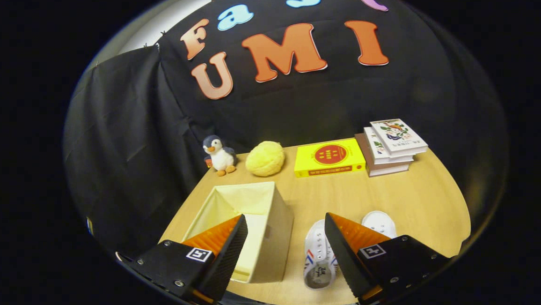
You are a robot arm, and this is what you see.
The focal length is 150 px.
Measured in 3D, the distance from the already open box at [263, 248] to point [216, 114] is 36.5 inches.
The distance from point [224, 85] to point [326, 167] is 29.4 inches.
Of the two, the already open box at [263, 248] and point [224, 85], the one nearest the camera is the already open box at [263, 248].
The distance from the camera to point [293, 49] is 21.4 inches.
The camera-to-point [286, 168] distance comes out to 25.6 inches.
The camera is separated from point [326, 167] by 19.6 inches.
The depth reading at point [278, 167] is 23.8 inches.
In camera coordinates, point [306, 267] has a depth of 8.7 inches.
